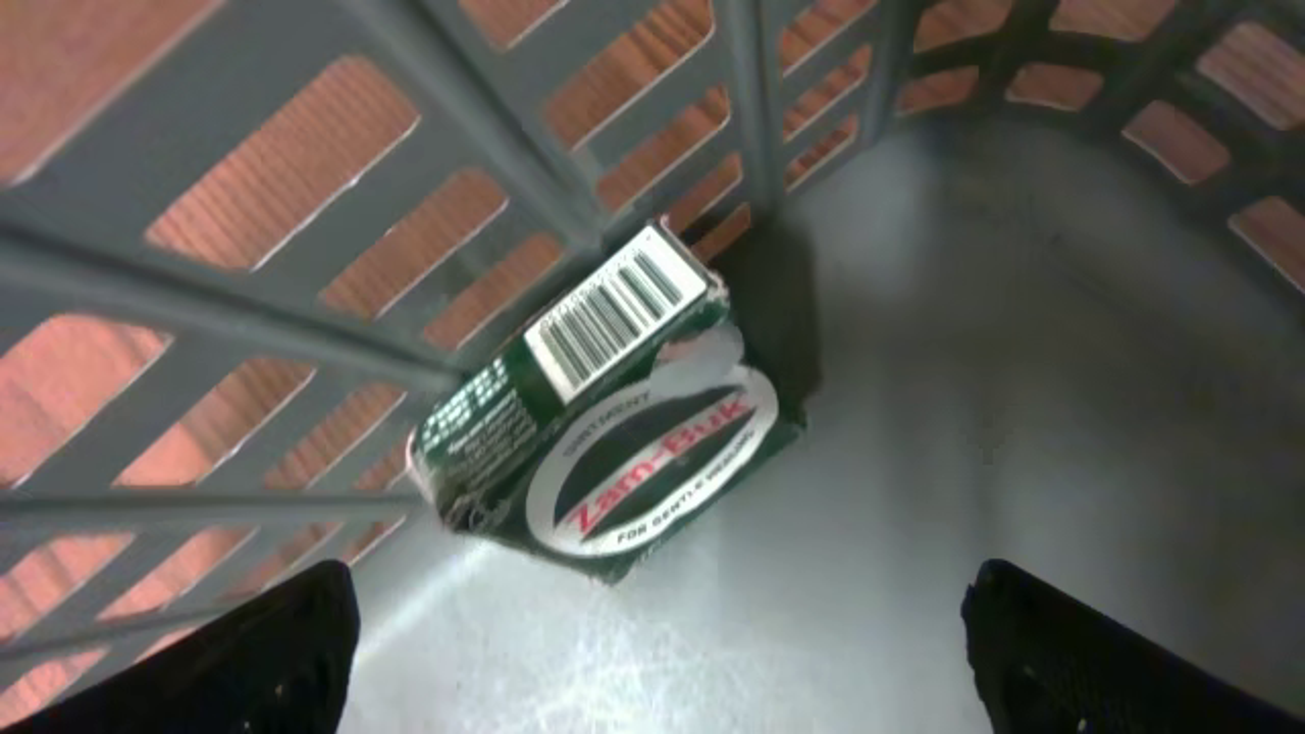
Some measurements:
The true length of the black-and-white barcode, not its pixel size, is 29 millimetres.
Measured across, the black-and-white barcode comes to 14 millimetres.
The black-and-white barcode at (x=645, y=284) and the green packet at (x=622, y=414) sit about 23 millimetres from each other.
